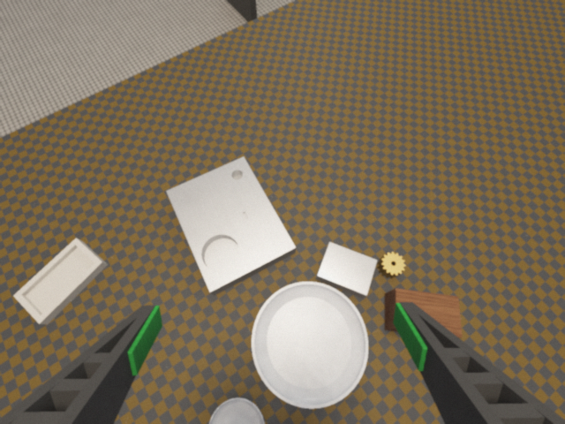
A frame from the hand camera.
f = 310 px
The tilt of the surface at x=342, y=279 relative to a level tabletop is 1 deg.
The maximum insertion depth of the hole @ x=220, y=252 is 0.7 in.
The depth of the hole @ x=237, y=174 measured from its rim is 0.6 in.
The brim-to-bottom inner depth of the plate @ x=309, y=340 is 0.5 in.
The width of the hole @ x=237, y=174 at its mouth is 0.7 in.
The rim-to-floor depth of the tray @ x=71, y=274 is 0.3 in.
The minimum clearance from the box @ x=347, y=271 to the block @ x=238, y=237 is 1.6 in.
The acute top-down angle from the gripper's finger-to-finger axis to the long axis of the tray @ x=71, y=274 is 52 deg.
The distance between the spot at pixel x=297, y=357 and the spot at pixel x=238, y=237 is 6.8 in.
